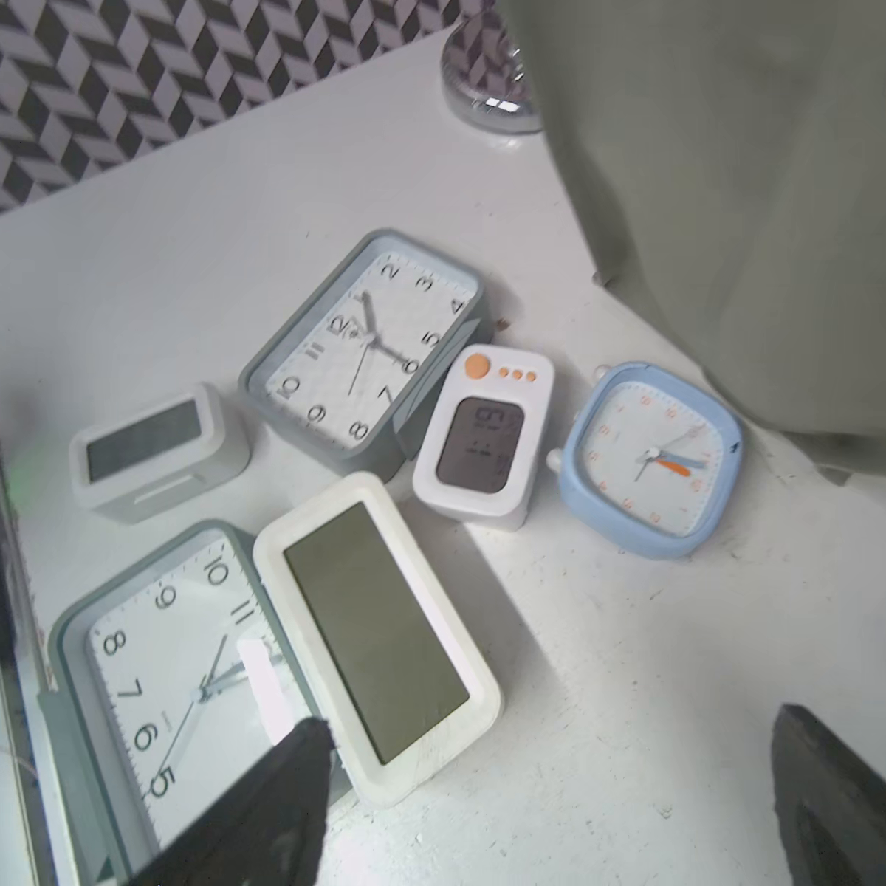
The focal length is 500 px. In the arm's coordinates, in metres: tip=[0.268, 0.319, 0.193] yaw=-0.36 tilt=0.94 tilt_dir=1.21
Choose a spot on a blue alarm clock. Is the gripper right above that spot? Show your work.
Blue alarm clock: at (648, 459)
Where the gripper would land: (501, 734)
Offset right in the picture ≈ 0.084 m
Offset up in the picture ≈ 0.133 m
Picture right, in the arm's axes = (cos(yaw), sin(yaw)) = (cos(-0.36), sin(-0.36)) = (0.936, -0.352)
Picture up, in the arm's axes = (-sin(yaw), cos(yaw)) = (0.352, 0.936)
Move = offset right × picture right + offset up × picture up = 0.084 × (0.936, -0.352) + 0.133 × (0.352, 0.936) = (0.125, 0.095) m
Target = tip + move = (0.268, 0.319) + (0.125, 0.095) = (0.393, 0.414) m
Distance to move = √(0.125² + 0.095²) = 0.157 m
Lined up (within 0.02 m)? 0.157 ≥ 0.02, so no
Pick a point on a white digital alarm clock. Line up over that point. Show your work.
White digital alarm clock: at (146, 459)
Where the gripper would land: (501, 734)
Offset right in the picture ≈ -0.207 m
Offset up in the picture ≈ 0.128 m
Picture right, in the arm's axes = (cos(yaw), sin(yaw)) = (cos(-0.36), sin(-0.36)) = (0.936, -0.352)
Picture up, in the arm's axes = (-sin(yaw), cos(yaw)) = (0.352, 0.936)
Move = offset right × picture right + offset up × picture up = -0.207 × (0.936, -0.352) + 0.128 × (0.352, 0.936) = (-0.149, 0.193) m
Target = tip + move = (0.268, 0.319) + (-0.149, 0.193) = (0.119, 0.512) m
Distance to move = √((-0.149)² + 0.193²) = 0.244 m
Lined up before moving (within 0.02 m)? 0.244 ≥ 0.02, so no
